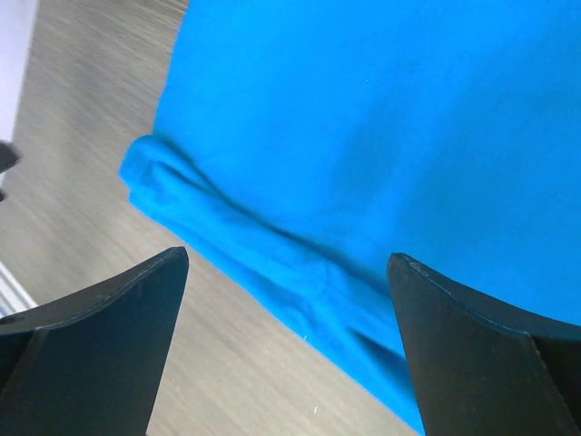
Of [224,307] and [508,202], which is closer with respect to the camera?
[508,202]

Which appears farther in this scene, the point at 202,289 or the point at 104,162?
the point at 104,162

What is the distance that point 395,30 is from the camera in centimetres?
21.4

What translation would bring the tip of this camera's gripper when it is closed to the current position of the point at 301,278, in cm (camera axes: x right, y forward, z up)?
(1.0, 11.1, -2.6)

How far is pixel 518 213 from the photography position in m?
0.194

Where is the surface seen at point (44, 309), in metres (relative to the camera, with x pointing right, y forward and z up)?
(-0.058, 0.083, -0.022)

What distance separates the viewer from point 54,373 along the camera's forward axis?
0.222ft

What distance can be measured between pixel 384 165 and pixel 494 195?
0.213ft

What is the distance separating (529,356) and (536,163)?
6.44 inches

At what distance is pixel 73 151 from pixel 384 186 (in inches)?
13.05

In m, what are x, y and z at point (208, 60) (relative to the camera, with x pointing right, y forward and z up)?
(-0.066, 0.281, 0.125)

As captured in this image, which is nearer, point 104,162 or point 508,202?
point 508,202

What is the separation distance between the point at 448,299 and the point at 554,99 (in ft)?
0.505

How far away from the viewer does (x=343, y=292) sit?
0.246 m

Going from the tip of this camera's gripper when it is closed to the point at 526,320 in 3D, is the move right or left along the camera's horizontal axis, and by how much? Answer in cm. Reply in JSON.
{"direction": "right", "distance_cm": 5.4}

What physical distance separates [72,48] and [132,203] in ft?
0.611

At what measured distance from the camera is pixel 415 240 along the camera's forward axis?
0.221 meters

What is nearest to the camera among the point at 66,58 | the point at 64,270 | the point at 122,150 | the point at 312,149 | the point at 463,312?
the point at 463,312

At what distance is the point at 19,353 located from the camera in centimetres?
5.9

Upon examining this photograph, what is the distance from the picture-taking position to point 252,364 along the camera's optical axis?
0.963ft

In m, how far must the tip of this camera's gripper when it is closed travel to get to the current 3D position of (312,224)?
0.106

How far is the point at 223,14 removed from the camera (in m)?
0.270

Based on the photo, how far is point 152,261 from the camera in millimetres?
125

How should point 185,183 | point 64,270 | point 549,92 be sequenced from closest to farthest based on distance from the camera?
1. point 549,92
2. point 185,183
3. point 64,270

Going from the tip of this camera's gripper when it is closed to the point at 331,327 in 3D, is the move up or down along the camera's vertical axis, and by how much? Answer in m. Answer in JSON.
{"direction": "down", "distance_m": 0.060}

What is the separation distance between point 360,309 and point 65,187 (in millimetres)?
345

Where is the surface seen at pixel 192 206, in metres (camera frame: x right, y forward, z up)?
(-0.080, 0.286, 0.009)
